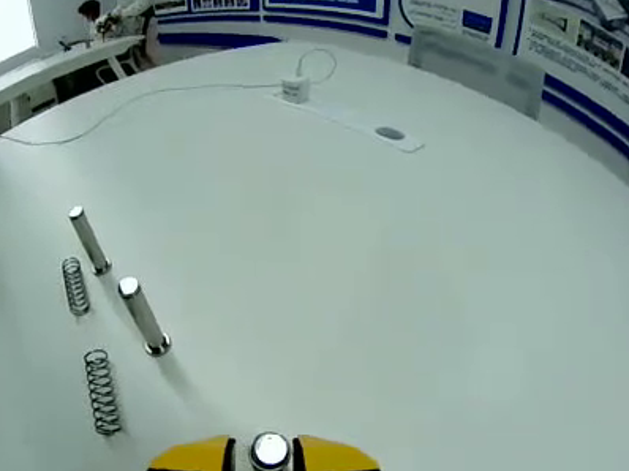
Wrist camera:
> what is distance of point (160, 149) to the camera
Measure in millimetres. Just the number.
372
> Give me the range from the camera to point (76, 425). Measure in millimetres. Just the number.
131
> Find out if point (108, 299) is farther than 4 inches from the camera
Yes.
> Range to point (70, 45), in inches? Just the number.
86.0
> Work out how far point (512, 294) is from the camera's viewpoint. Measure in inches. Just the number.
9.6
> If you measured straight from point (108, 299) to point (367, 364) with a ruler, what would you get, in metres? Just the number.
0.183
